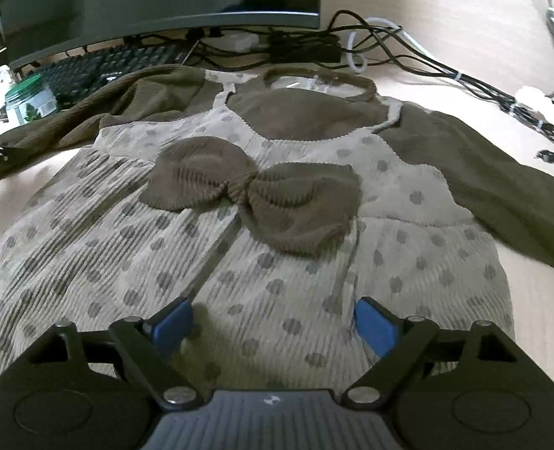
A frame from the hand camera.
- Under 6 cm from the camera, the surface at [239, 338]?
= no
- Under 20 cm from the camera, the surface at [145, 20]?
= no
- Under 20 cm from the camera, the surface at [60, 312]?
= yes
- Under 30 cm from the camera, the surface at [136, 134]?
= yes
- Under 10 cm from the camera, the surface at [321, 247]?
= no
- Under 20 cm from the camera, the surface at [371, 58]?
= no
